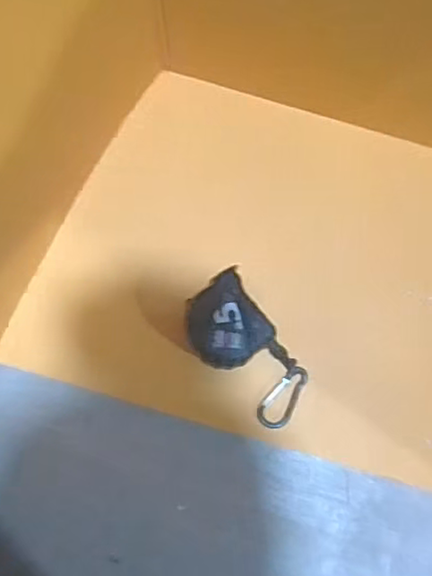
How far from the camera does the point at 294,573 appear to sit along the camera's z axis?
0.546 m

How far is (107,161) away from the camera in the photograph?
57.5 cm

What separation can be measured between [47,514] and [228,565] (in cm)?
16.8

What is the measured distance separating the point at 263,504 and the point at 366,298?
20.9 cm

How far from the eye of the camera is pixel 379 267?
0.571m

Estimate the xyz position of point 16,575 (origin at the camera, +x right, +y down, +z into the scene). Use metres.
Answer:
(-0.176, 0.257, 0.551)

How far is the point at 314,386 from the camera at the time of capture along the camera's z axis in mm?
574

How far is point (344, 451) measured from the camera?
566mm

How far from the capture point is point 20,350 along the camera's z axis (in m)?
0.563

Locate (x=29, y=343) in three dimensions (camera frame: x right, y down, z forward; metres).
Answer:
(-0.162, 0.051, 0.564)

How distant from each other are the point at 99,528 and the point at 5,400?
0.140 meters

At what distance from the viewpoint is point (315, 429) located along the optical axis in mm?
568

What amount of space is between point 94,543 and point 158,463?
3.57 inches

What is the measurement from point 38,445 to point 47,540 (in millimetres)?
85

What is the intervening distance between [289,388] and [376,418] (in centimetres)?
9.1

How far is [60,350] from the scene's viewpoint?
1.848 ft

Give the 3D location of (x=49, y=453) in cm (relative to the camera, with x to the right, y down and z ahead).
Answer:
(-14.5, 14.8, 55.7)

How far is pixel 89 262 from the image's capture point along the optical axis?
56.6cm
